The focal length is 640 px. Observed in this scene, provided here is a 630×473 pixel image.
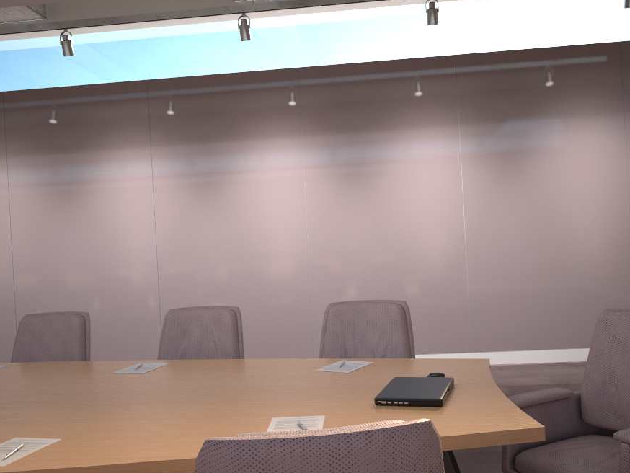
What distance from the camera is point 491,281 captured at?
20.3 feet

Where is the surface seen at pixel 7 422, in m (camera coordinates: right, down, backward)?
(-1.05, 0.63, -2.20)

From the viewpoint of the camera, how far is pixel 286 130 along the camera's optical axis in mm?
6419

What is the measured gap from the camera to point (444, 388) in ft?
7.18

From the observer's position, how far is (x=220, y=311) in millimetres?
3701

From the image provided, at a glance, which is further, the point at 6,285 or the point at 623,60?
the point at 6,285

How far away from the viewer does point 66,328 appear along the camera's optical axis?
387 cm

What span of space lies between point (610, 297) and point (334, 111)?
322 centimetres

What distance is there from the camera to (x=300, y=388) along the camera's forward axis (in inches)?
95.7

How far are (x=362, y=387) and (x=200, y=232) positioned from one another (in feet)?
14.4

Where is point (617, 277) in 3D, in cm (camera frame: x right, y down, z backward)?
(289, 39, -605)

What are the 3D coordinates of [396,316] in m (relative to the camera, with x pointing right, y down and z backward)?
(0.44, 0.44, -3.46)

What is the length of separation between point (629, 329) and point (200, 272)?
4.66m

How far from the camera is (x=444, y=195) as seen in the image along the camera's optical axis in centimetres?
624

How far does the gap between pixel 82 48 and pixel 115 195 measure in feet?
5.66

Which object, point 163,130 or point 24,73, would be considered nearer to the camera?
point 163,130

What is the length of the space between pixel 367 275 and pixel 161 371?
361 cm

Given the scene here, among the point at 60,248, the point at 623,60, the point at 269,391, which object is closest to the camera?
the point at 269,391

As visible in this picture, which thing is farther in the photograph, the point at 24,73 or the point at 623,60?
the point at 24,73

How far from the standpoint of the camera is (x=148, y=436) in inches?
76.2

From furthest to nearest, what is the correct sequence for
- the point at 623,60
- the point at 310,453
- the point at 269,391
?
1. the point at 623,60
2. the point at 269,391
3. the point at 310,453

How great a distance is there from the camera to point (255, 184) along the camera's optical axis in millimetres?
6456

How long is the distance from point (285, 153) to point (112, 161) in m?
1.80
